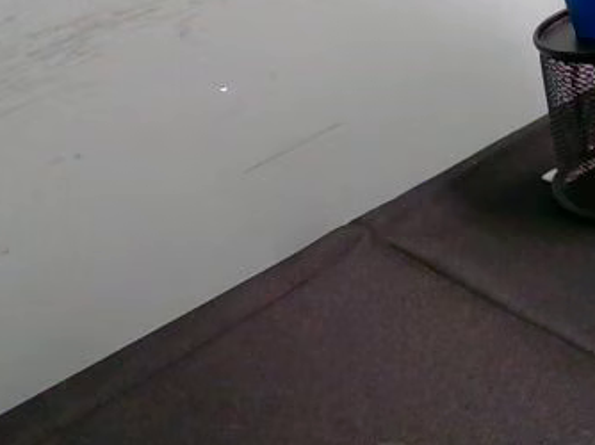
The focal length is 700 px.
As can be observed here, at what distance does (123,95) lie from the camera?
650 millimetres

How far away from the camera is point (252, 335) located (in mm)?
403

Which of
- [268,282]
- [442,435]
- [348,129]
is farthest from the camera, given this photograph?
[348,129]

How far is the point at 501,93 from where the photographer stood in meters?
0.833

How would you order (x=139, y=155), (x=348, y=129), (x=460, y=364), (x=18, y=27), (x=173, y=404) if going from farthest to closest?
(x=348, y=129) > (x=139, y=155) > (x=18, y=27) > (x=173, y=404) > (x=460, y=364)

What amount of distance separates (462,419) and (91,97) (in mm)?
467

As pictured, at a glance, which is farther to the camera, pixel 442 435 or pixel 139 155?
pixel 139 155

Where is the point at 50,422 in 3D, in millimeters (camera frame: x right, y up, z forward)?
(-140, -114, 388)

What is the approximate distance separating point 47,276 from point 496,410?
19.65 inches

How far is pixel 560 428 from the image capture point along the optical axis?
0.289 meters

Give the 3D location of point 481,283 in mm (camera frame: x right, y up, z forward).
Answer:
(94, -32, 380)

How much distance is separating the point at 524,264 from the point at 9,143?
460 millimetres

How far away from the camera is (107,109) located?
64.8 centimetres

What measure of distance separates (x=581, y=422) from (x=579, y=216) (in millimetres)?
143

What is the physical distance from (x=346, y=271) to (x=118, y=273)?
1.160ft

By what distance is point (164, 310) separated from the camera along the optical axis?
746mm

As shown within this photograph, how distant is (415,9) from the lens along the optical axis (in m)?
0.749

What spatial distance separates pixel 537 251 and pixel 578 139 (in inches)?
2.48

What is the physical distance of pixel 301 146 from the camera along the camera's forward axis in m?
0.748

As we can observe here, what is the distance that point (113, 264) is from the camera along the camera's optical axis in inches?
27.70

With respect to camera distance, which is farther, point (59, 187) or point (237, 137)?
point (237, 137)

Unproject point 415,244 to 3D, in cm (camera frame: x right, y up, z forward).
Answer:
(6.9, -1.3, 43.0)

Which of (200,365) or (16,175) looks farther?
(16,175)
